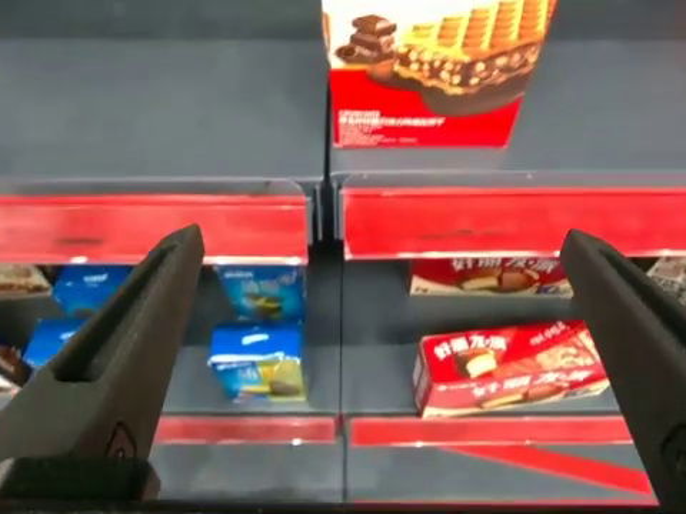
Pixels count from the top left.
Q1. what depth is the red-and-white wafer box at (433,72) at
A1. It's 206 mm away.

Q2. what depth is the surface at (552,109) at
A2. It's 257 mm away.

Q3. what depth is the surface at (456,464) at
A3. It's 841 mm away.

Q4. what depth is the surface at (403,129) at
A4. It's 232 mm away.

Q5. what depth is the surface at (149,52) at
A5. It's 312 mm away.

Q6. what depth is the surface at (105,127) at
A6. It's 270 mm away.

